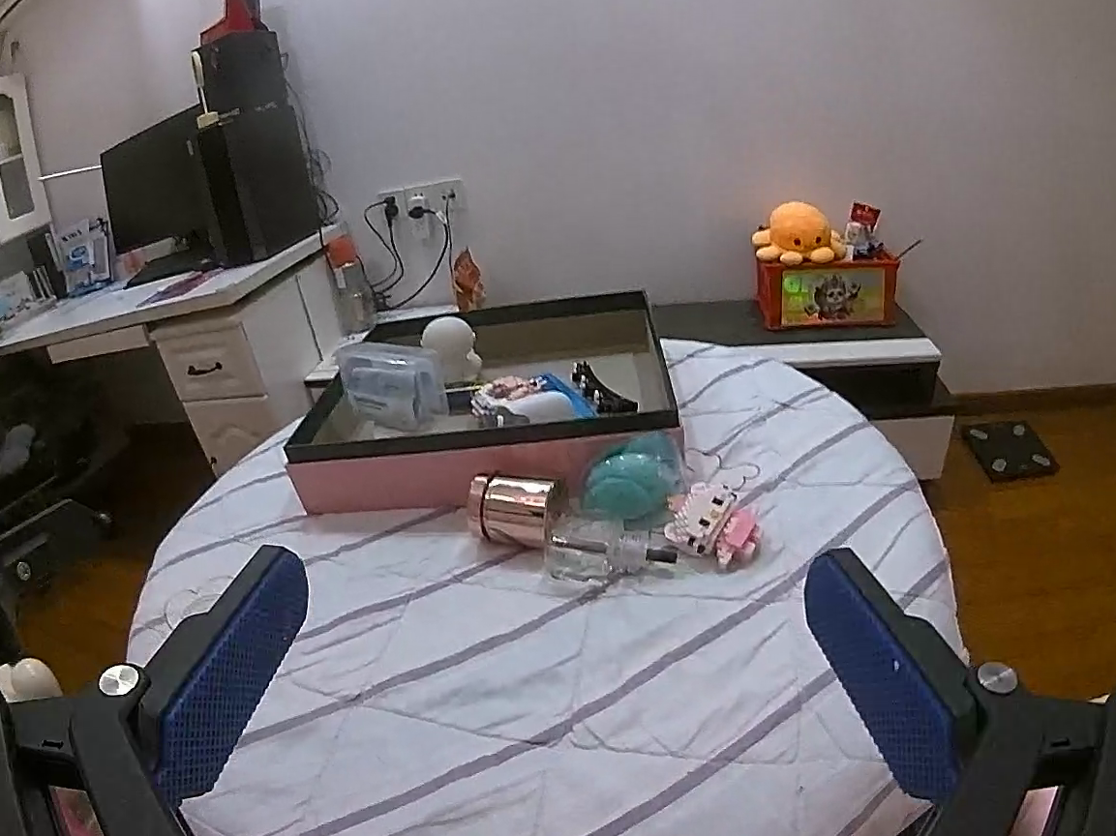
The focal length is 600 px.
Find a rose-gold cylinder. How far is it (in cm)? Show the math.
Position in the image: (506, 509)
Edges: (466, 505), (557, 515)
Span in pixels = √((557 - 466)² + (515 - 505)²) = 92 px
Actual span ≈ 5.5 cm
Depth = focal length × actual span / span in pixels = 600 × 5.5 / 92 = 35.9 cm
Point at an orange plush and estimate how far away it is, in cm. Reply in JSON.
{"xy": [797, 234], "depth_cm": 120.0}
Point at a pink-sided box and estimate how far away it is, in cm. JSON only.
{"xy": [346, 462], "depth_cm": 39.5}
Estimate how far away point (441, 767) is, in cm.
22.6
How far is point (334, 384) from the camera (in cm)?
49.5
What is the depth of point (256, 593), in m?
0.087
